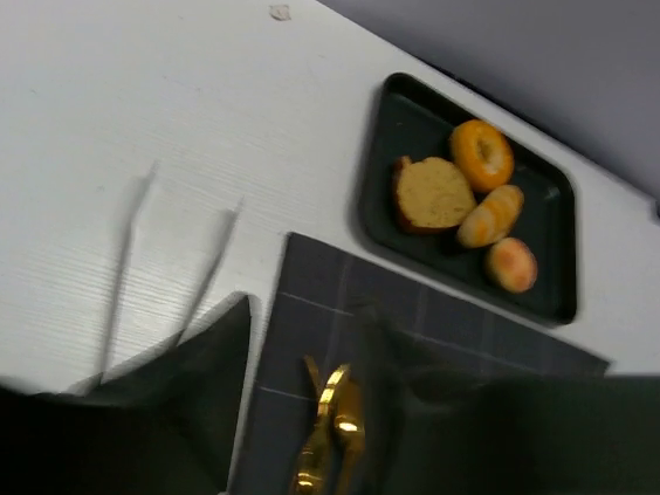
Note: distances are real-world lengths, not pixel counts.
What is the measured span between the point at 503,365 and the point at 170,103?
0.460 meters

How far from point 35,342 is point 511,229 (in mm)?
549

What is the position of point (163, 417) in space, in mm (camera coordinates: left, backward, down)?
(24, -65, 24)

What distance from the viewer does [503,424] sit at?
35 millimetres

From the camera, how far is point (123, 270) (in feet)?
1.223

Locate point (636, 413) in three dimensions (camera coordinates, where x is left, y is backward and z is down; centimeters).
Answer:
(-2.2, -3.3, 1.2)

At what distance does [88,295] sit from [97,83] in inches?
7.72

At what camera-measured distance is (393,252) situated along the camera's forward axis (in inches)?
19.68

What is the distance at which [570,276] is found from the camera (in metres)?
0.625

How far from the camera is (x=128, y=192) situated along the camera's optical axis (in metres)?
0.394

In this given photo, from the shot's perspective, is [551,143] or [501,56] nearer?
[501,56]

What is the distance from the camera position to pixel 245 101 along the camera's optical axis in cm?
47.9

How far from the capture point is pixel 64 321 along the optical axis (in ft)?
1.122

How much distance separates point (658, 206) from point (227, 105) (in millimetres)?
795

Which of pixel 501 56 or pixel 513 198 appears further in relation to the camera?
pixel 501 56

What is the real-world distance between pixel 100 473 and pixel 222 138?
1.408 feet

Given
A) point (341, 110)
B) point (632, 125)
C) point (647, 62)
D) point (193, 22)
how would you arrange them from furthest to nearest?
point (632, 125) > point (647, 62) > point (341, 110) > point (193, 22)

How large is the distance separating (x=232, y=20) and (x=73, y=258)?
0.313 metres

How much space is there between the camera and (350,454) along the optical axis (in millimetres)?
413

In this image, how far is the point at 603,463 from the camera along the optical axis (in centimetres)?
3.1

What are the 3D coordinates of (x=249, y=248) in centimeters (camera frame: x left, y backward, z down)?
(7.6, -43.2, 0.1)

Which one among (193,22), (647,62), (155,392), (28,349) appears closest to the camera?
(155,392)
